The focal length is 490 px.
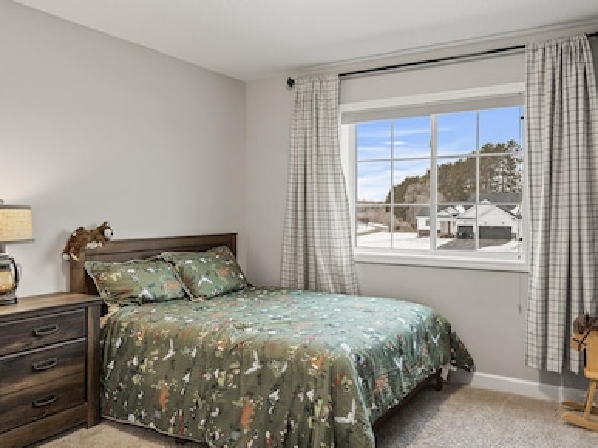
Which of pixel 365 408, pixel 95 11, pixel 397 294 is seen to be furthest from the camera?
pixel 397 294

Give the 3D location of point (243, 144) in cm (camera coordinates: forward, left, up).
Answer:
(478, 51, 77)

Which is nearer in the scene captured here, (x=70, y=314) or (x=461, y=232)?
(x=70, y=314)

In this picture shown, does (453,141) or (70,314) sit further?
(453,141)

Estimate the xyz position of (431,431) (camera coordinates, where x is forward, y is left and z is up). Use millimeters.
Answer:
(2783, -783, -1216)

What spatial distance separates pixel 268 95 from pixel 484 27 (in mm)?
2119

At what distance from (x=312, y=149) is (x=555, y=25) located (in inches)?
81.2

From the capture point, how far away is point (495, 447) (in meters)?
2.56

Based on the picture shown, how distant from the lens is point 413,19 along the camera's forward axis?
3097 millimetres

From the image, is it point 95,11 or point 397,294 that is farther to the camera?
point 397,294

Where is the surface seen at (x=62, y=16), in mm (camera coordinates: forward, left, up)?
(3389, 1508, 1352)

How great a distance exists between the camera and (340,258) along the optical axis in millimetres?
4040

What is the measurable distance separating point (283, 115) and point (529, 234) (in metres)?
2.40

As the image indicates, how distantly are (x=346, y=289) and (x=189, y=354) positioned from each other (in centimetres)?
160

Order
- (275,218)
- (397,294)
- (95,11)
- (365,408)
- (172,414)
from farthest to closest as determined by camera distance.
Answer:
(275,218) > (397,294) > (95,11) > (172,414) > (365,408)

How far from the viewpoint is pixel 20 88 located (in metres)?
3.25

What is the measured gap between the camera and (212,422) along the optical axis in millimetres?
2573

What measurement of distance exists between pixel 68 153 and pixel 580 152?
3.37m

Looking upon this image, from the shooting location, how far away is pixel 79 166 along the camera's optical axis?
355 centimetres

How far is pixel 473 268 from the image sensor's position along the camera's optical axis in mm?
3464

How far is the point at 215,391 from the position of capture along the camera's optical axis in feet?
8.56

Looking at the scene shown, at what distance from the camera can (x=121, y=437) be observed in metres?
2.96

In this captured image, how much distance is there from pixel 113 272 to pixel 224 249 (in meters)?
1.07
